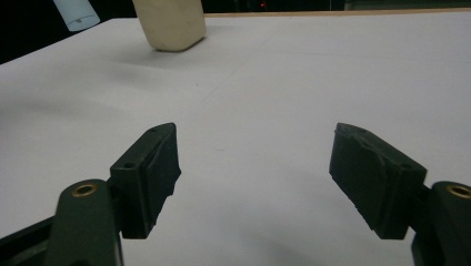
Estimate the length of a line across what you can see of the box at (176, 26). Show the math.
Actual size ≈ 9.6 cm
Edge pixels: (141, 26), (204, 26)
Size in the image = 204 − 141 = 63 px
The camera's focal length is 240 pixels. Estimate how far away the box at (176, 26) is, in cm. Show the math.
Distance = focal length × actual size / size in the image = 240 × 9.6 / 63 = 36.6 cm
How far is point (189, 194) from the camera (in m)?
0.16
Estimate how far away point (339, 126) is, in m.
0.10
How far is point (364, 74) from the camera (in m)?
0.24
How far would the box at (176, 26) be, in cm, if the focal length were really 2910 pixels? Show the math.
Distance = focal length × actual size / size in the image = 2910 × 9.6 / 63 = 443.4 cm
